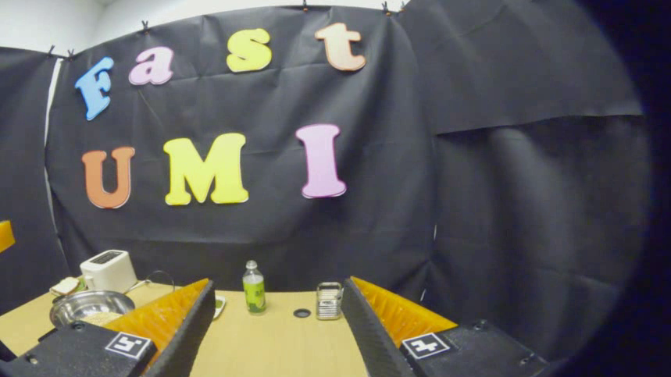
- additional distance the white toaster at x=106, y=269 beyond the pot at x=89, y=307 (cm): 16.2
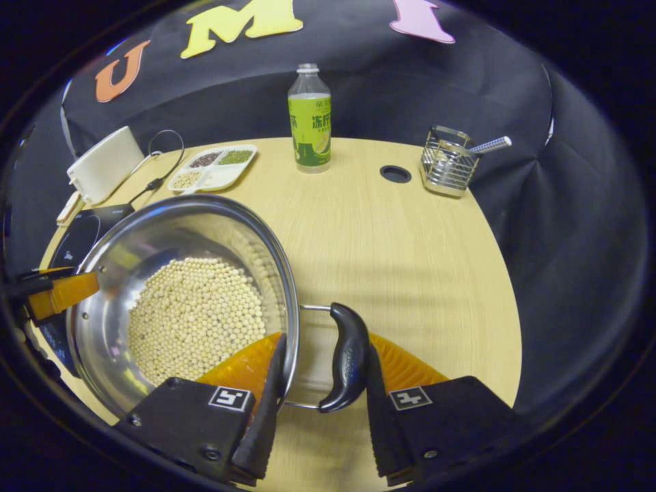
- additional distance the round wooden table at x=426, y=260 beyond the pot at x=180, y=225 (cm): 4.5
